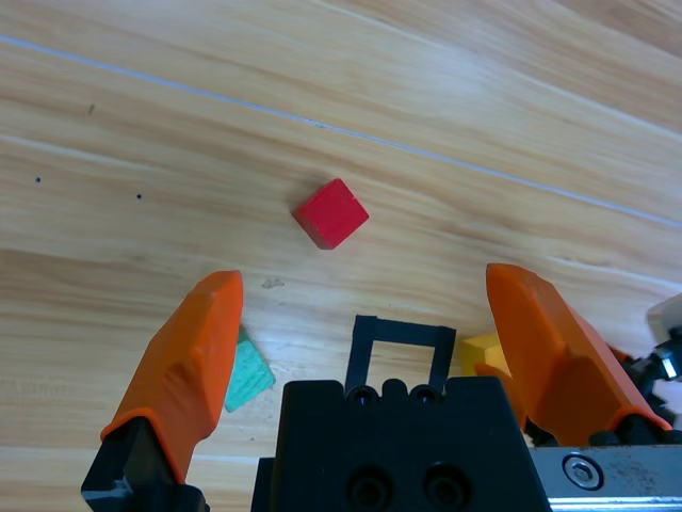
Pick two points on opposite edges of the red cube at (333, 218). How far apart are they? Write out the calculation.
Actual size ~ 4.3 cm
Endpoints: (313, 193), (348, 237)
Apparent size = sqrt((348 - 313)**2 + (237 - 193)**2) = 56 px
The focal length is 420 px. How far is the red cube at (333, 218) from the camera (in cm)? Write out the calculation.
Depth = focal length * actual size / apparent size = 420 * 4.3 / 56 = 32.2 cm
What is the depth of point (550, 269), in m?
0.427
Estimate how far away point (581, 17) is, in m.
0.427
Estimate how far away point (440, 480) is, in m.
0.064
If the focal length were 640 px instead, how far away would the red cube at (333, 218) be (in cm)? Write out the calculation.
Depth = focal length * actual size / apparent size = 640 * 4.3 / 56 = 49.1 cm
